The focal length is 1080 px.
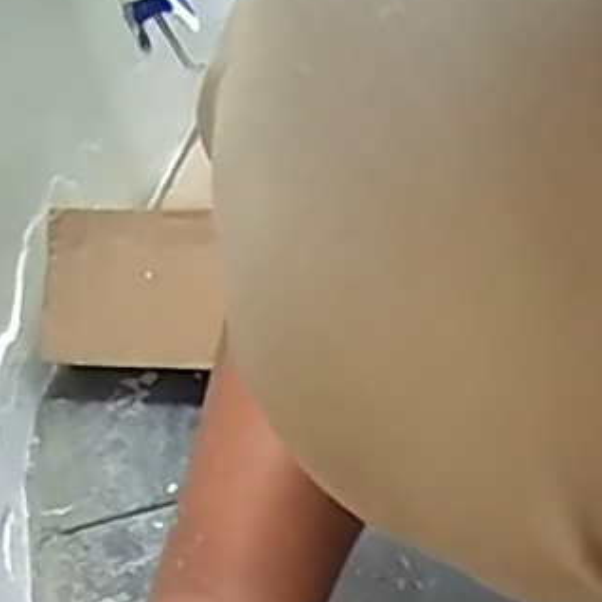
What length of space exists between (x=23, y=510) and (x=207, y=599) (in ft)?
1.24

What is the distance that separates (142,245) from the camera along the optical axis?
2.309 ft

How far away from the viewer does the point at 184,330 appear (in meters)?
0.68

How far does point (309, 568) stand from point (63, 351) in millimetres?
409

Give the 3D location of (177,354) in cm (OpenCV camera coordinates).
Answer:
(-7.6, 3.5, 67.7)

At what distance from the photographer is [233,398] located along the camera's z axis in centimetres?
34.2

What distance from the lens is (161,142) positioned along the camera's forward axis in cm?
92.1

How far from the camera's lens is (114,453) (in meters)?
0.68

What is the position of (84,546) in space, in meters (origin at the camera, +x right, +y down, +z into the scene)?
(-0.124, 0.141, 0.618)

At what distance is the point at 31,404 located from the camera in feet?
2.31

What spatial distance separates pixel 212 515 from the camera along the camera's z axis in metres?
0.32

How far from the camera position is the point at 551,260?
5.10 inches

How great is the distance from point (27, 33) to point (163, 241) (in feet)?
0.51

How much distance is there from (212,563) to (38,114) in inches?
19.26

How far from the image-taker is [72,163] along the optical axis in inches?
30.70

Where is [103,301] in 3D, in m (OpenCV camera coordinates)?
(-0.123, 0.003, 0.699)
